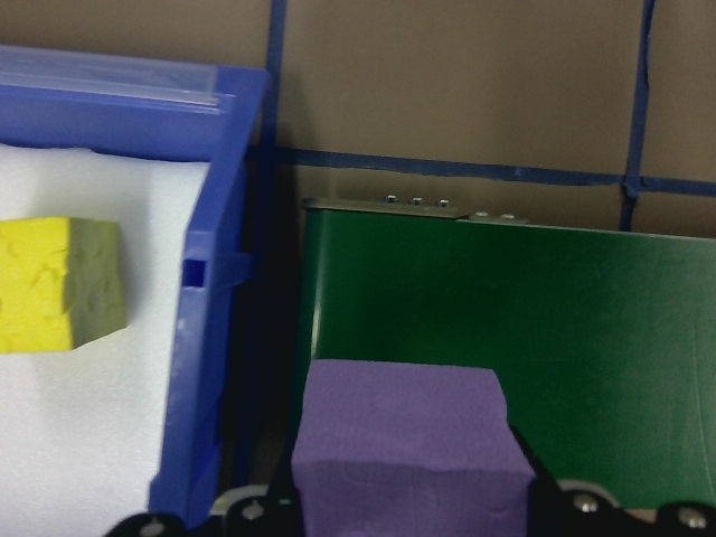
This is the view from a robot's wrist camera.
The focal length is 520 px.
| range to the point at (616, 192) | 367 mm. |
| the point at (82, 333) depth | 265 mm. |
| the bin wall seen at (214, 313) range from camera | 238 mm. |
